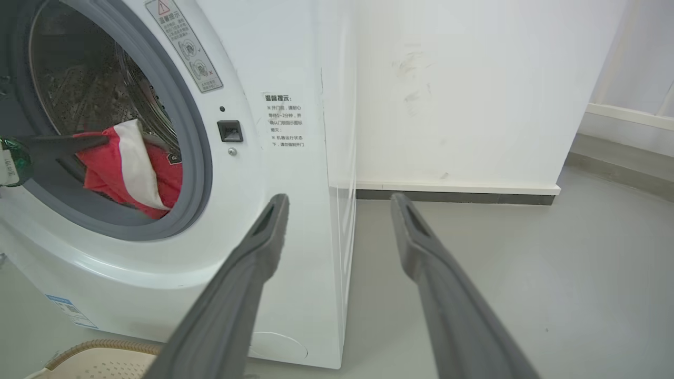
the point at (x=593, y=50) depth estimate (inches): 24.7
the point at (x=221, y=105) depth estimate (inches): 9.7
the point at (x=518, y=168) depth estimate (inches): 32.0
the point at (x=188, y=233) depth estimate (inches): 14.0
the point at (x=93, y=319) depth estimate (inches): 20.3
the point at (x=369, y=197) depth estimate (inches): 38.1
